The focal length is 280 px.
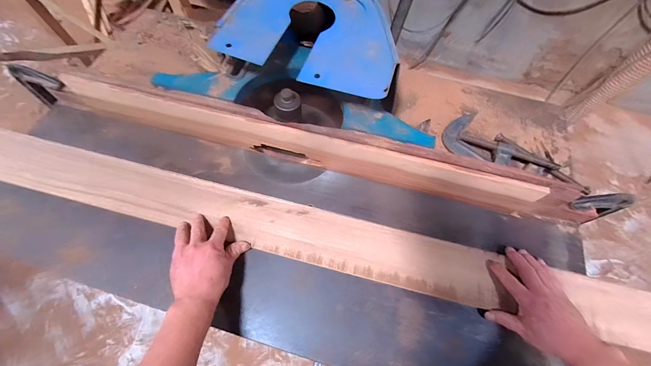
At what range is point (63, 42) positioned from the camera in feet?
4.103

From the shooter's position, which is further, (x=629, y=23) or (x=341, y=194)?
(x=629, y=23)

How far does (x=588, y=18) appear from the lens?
1.270 metres

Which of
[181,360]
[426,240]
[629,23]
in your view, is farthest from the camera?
[629,23]

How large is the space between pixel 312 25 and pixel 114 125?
52.8 cm

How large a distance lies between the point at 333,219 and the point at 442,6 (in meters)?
1.483

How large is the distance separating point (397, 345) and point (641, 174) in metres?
1.990

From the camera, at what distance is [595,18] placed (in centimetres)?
125.9

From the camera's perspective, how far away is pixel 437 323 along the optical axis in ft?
1.501

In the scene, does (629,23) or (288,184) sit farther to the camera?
(629,23)

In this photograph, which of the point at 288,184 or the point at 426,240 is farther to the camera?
the point at 288,184

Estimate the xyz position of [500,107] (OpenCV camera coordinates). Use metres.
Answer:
(0.419, -0.182, 0.658)

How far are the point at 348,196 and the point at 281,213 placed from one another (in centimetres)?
13.4

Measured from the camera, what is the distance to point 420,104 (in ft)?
2.134

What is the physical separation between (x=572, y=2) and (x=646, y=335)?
1.441 metres

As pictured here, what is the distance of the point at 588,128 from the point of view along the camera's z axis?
159.1cm

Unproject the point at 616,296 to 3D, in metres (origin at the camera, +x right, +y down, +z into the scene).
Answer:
(0.491, 0.192, 0.463)

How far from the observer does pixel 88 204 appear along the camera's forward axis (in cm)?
50.3

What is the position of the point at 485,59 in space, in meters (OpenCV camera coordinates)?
(0.936, -0.722, 1.611)

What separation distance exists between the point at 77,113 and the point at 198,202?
0.375 metres

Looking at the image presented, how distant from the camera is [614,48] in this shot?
135.9 centimetres

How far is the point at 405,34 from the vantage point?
1.585m

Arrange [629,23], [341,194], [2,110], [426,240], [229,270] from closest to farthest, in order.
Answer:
[229,270] < [426,240] < [341,194] < [629,23] < [2,110]
